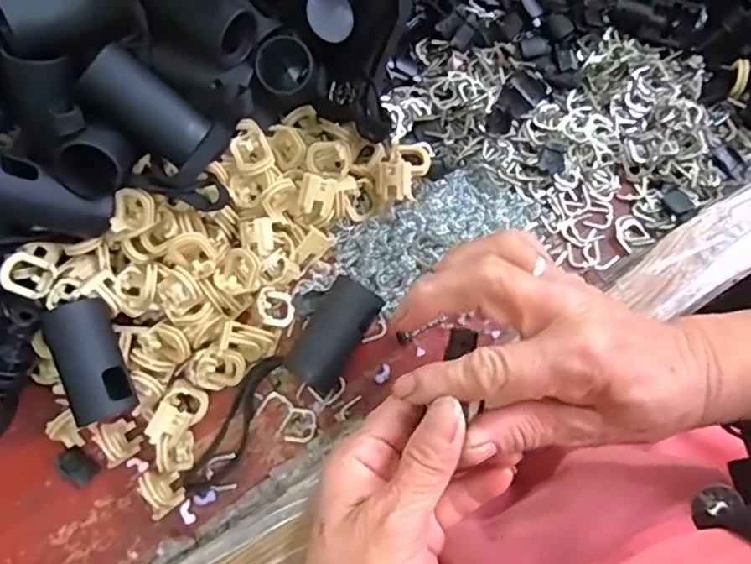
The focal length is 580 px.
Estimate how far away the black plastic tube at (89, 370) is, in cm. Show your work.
Edge pixels: (70, 302), (106, 420)
True size ≈ 6.4 cm
Size in the image = √((106 - 70)² + (420 - 302)²) = 123 px
Distance = focal length · true size / size in the image = 580 · 6.4 / 123 = 30.2 cm
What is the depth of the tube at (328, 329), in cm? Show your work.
Edge pixels: (362, 285), (303, 382)
True size ≈ 6.5 cm
Size in the image = √((362 - 303)² + (382 - 285)²) = 114 px
Distance = focal length · true size / size in the image = 580 · 6.5 / 114 = 33.1 cm
